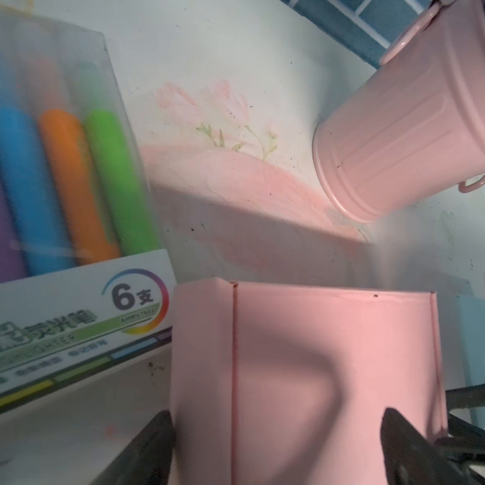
After a 8 cm push forward along its pointing axis, is the end effector still shy of the pens seen at (16, 176)? Return JSON.
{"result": false}
The pens seen at (16, 176) is the target. How far do I shift sideways and vertically to align? Give it in cm. Return JSON. Count right and down as positive.
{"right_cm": -9.7, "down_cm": -7.0}
